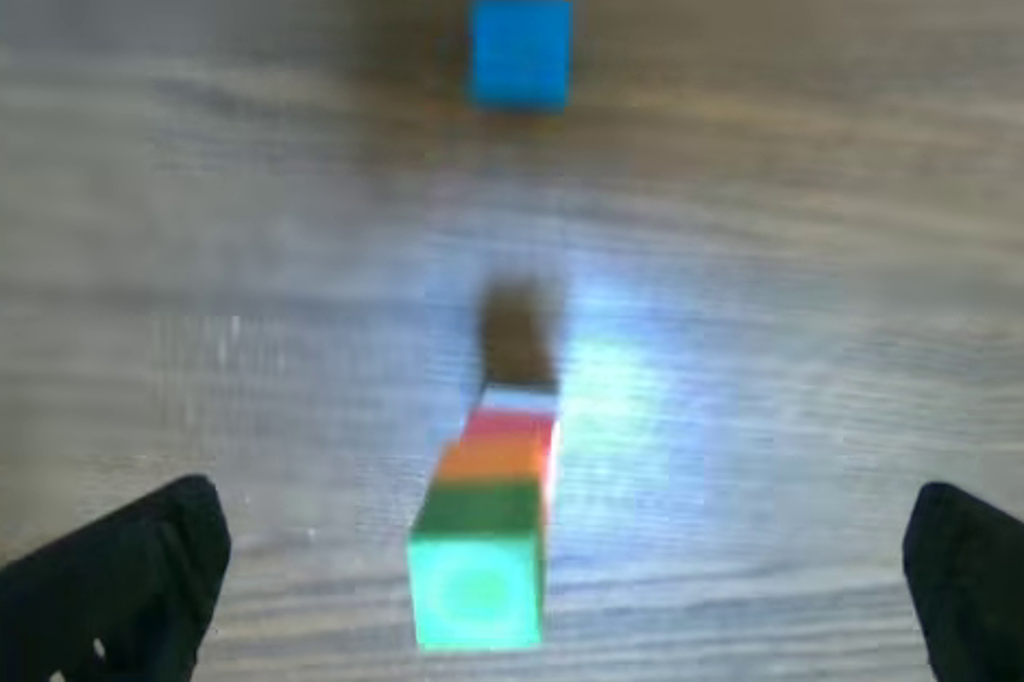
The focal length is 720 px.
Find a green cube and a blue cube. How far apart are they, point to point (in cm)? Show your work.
Green cube: pixel (480, 574), depth ~ 15.4 cm
Blue cube: pixel (517, 46), depth ~ 19.9 cm
Gap across the image ~ 13.0 cm
Depth gap = 19.9 - 15.4 = 4.5 cm
Total distance = sqrt(gap across the image**2 + depth gap**2) = sqrt(13.0**2 + 4.5**2) = 13.8 cm
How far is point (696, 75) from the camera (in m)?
0.221
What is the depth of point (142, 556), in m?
0.081
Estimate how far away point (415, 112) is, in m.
0.224
